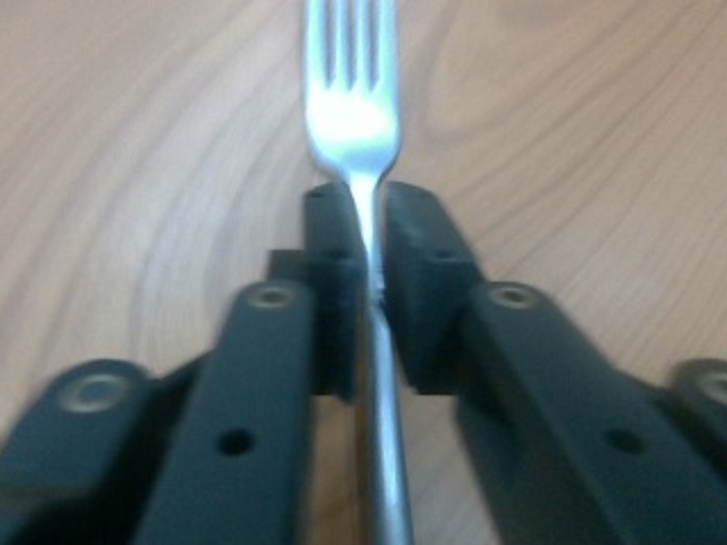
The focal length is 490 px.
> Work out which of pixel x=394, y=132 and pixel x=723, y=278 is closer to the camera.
That's pixel x=394, y=132.
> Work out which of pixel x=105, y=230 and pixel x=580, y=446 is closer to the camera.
That's pixel x=580, y=446.
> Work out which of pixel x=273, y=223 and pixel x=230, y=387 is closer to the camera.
That's pixel x=230, y=387.
